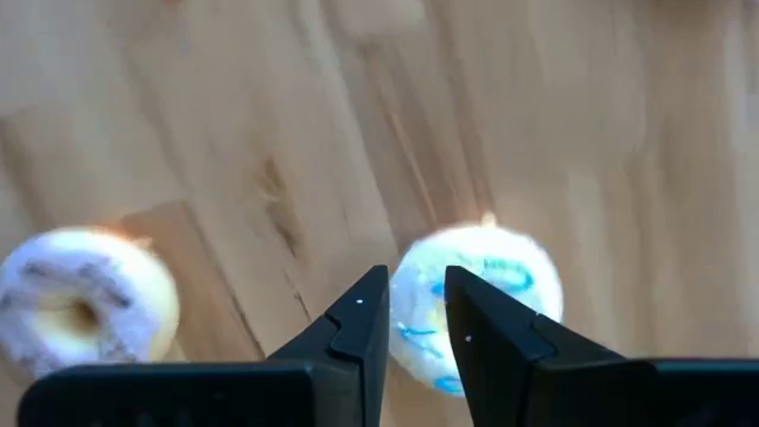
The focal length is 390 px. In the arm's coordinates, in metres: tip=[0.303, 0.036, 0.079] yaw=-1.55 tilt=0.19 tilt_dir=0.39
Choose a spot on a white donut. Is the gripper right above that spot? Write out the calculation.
White donut: pixel (88, 291)
Spot straight below the gripper: (419, 219)
Error right in the picture ≈ -0.153 m
Error up in the picture ≈ -0.030 m
Picture right, in the arm's axes = (cos(yaw), sin(yaw)) = (cos(-1.55), sin(-1.55)) = (0.021, -1.000)
Picture up, in the arm's axes = (-sin(yaw), cos(yaw)) = (1.000, 0.021)
Move = error right × picture right + error up × picture up = -0.153 × (0.021, -1.000) + (-0.030) × (1.000, 0.021) = (-0.033, 0.152) m
New position = tip + move = (0.303, 0.036) + (-0.033, 0.152) = (0.270, 0.188) m
Distance to move = √((-0.033)² + 0.152²) = 0.156 m
Lined up (within 0.02 m)? 0.156 ≥ 0.02, so no
